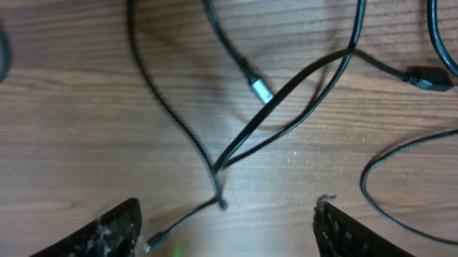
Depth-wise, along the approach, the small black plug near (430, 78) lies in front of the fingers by 0.102 m.
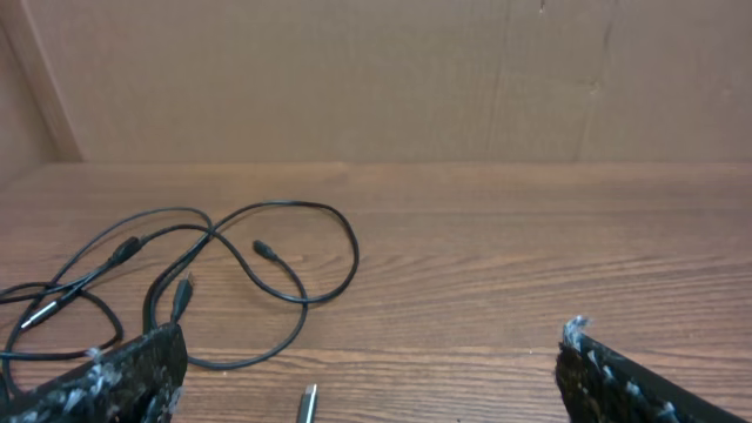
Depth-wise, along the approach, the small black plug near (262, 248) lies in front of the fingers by 0.274 m.
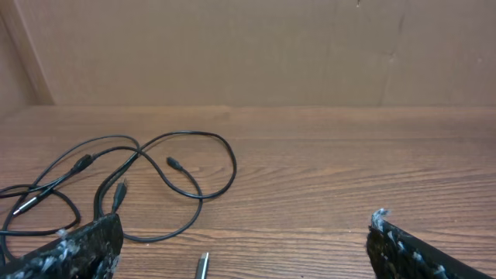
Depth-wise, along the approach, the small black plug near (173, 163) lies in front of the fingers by 0.272 m.
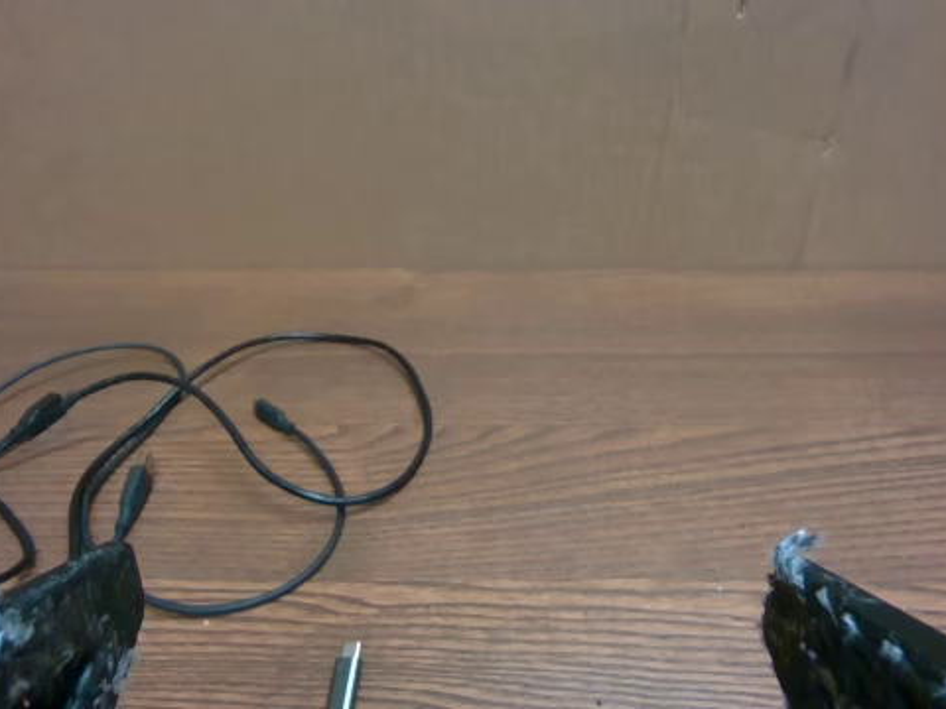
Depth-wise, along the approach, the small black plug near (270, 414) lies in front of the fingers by 0.272 m.
